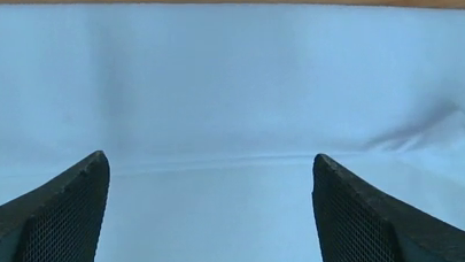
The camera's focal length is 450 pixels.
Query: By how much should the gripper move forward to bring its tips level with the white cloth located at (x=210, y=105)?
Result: 11.3 cm
